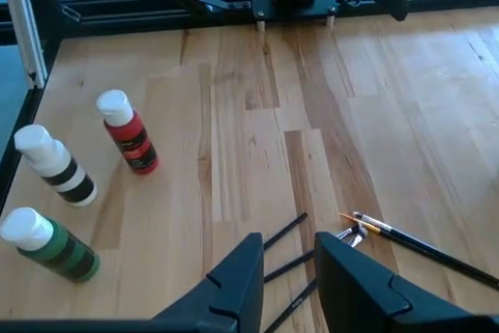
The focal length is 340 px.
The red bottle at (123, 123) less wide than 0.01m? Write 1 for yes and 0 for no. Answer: 0
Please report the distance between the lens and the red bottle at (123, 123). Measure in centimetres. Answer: 31.5cm
